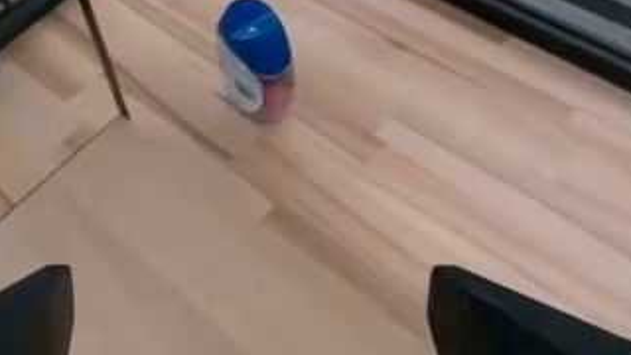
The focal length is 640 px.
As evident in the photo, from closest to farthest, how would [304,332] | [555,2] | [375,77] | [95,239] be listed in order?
[304,332] → [95,239] → [375,77] → [555,2]

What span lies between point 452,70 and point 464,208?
0.129m

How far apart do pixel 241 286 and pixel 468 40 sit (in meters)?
0.305

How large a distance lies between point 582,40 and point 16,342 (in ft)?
1.802

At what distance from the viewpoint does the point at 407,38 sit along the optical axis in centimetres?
57.4

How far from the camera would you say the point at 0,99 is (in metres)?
0.533

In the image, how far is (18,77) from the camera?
54.7 cm

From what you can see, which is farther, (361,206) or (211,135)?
(211,135)

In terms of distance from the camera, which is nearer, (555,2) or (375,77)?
(375,77)

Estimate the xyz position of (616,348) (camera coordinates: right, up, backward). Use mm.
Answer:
(35, -20, -83)

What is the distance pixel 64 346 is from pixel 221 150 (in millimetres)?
418

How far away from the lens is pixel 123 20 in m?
0.584

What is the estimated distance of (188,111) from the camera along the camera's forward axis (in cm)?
52.9

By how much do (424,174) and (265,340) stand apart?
0.188 meters

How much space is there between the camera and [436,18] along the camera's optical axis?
58.7cm

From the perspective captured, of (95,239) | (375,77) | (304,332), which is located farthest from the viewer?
(375,77)

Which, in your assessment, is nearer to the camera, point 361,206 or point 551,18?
point 361,206

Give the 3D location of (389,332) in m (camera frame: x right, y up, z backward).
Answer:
(0.042, -0.091, -0.392)

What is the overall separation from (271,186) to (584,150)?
0.762ft

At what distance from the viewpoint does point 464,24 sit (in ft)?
1.911

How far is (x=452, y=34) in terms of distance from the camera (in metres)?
0.577

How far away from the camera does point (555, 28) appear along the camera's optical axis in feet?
1.836

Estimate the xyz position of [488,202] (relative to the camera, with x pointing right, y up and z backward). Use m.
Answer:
(0.120, -0.018, -0.490)
